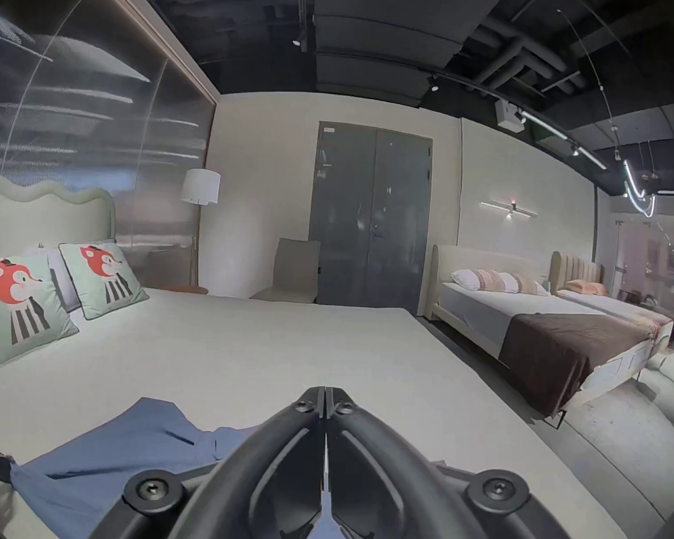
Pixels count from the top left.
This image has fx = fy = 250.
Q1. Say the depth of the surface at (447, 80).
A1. about 8.9 feet

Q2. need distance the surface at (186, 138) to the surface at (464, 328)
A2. about 11.3 feet

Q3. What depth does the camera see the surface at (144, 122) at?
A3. about 4.6 feet

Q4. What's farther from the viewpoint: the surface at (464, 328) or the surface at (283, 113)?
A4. the surface at (283, 113)

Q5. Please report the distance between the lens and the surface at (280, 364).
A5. about 2.2 feet

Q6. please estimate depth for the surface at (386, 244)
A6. about 9.6 feet

